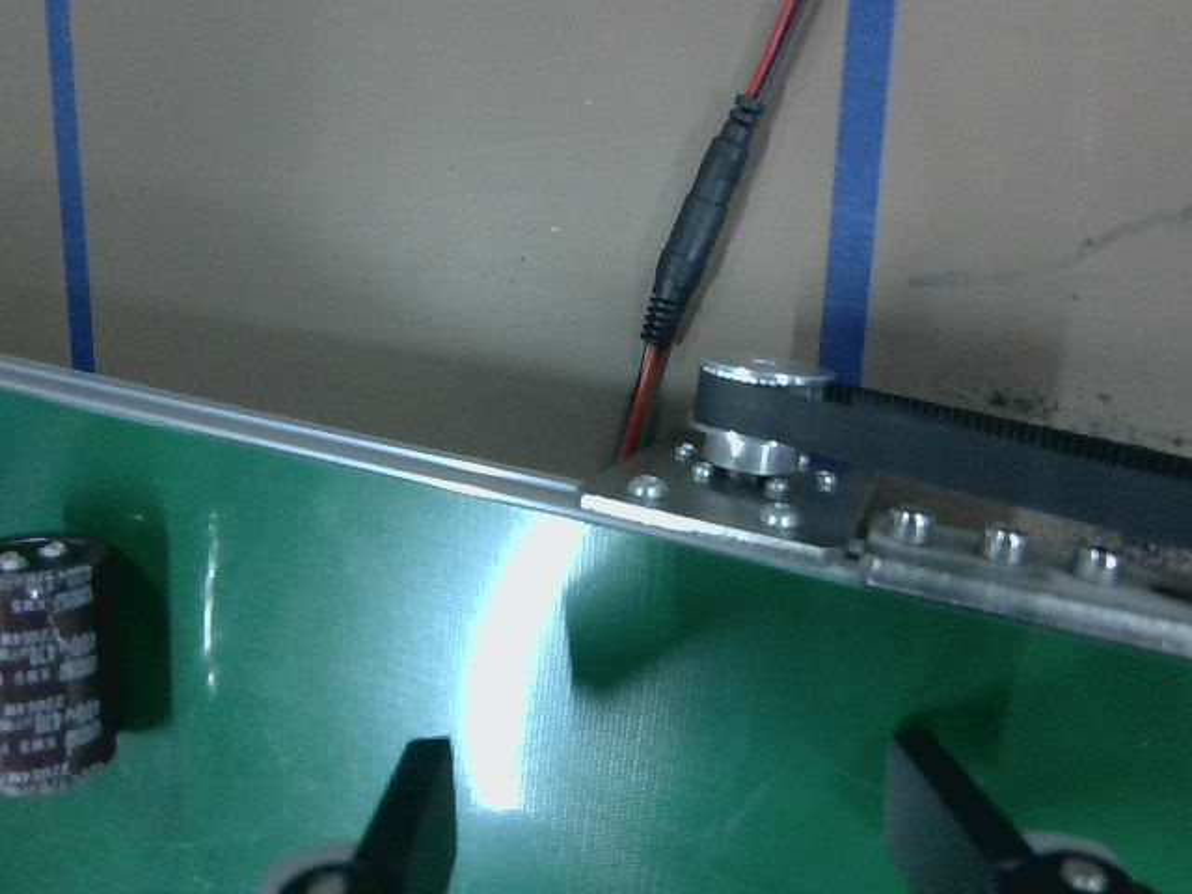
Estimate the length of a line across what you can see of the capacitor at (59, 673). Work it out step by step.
Real size: about 5.7 cm
Opposite edges: (59, 535), (59, 790)
Apparent size = 790 - 535 = 255 px
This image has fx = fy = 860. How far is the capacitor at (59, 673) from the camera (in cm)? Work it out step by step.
Distance = focal length * real size / apparent size = 860 * 5.7 / 255 = 19.2 cm
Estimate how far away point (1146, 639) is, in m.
0.125
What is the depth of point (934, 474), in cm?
14.7
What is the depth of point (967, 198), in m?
0.188
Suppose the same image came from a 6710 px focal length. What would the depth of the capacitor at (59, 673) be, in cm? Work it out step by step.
Distance = focal length * real size / apparent size = 6710 * 5.7 / 255 = 150.0 cm
